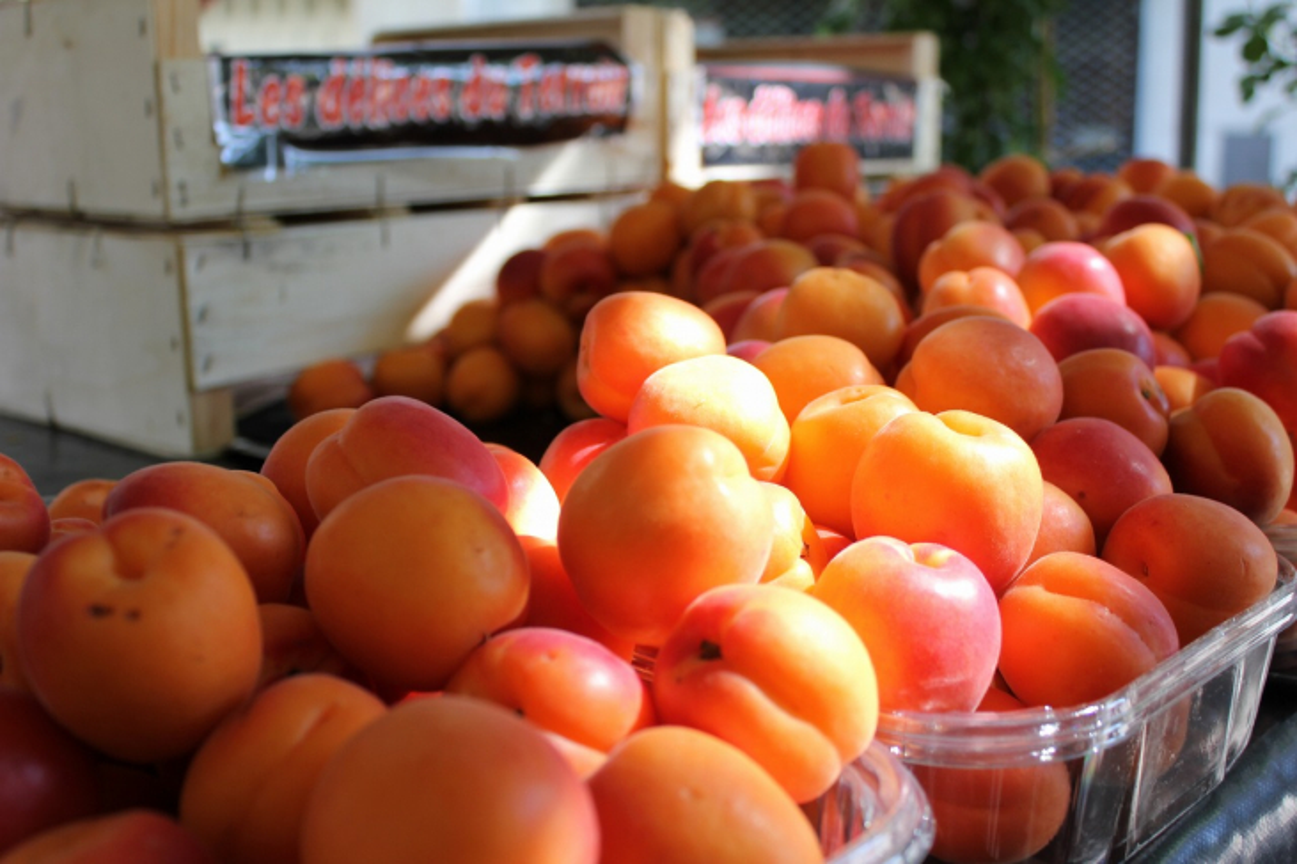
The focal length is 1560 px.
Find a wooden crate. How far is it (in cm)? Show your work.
Location: (857, 59)
Edge pixels: (699, 66), (939, 98)
Size in pixels = √((939 - 699)² + (98 - 66)²) = 242 px
Physical size ≈ 24.1 cm
Distance = focal length × physical size / size in pixels = 1560 × 24.1 / 242 = 155.4 cm
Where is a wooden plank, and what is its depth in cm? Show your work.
Location: (348, 282)
Edge pixels: (188, 325), (618, 208)
Size in pixels = √((618 - 188)² + (325 - 208)²) = 446 px
Physical size ≈ 29.1 cm
Distance = focal length × physical size / size in pixels = 1560 × 29.1 / 446 = 101.8 cm
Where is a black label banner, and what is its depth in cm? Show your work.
Location: (414, 100)
Edge pixels: (215, 114), (630, 86)
Size in pixels = √((630 - 215)² + (114 - 86)²) = 416 px
Physical size ≈ 27.7 cm
Distance = focal length × physical size / size in pixels = 1560 × 27.7 / 416 = 103.9 cm
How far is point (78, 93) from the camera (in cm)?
94.5
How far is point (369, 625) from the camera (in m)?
0.53
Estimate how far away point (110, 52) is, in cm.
92.5
